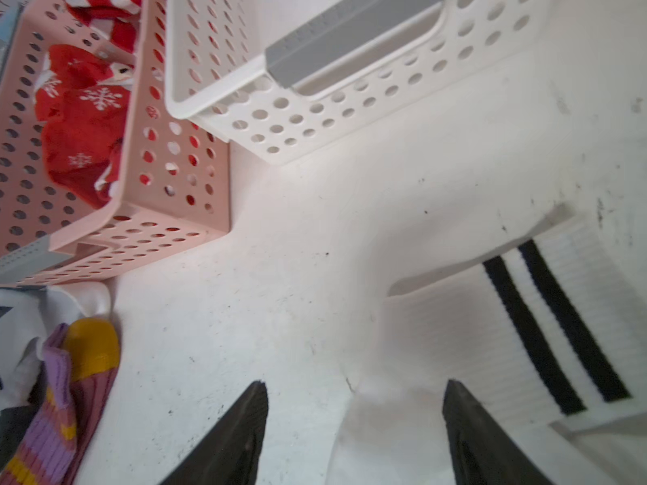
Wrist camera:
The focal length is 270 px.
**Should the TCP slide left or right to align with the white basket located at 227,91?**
left

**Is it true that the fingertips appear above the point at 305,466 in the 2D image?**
yes

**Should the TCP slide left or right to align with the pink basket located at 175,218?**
left

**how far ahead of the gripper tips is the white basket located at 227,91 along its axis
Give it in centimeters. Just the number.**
8.1

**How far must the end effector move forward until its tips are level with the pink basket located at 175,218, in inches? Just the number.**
3.8

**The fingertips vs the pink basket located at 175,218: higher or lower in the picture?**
lower

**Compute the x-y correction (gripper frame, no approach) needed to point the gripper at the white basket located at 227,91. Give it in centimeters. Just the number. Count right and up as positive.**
(-6.1, 8.9)

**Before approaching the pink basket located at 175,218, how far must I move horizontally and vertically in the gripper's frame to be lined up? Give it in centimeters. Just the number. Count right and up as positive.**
(-11.5, 2.2)

